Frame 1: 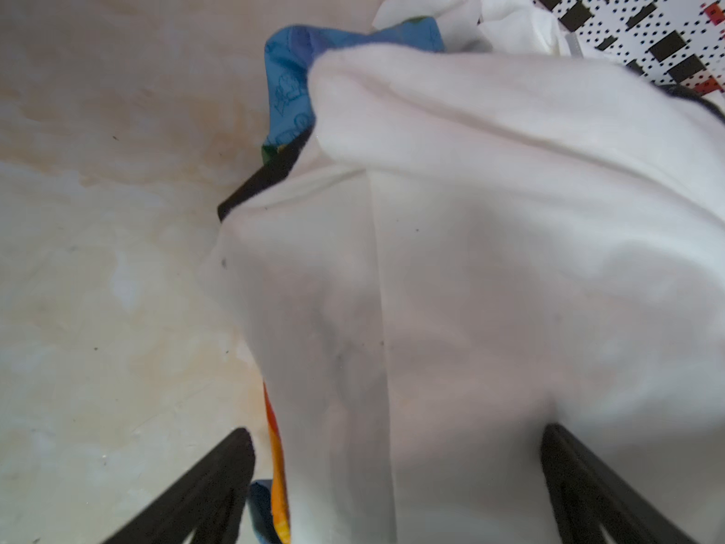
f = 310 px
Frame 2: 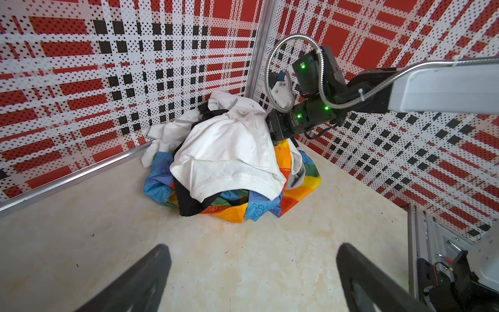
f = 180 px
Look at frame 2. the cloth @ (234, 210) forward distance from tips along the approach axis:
21.9 centimetres
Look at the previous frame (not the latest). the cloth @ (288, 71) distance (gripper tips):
17.8 centimetres
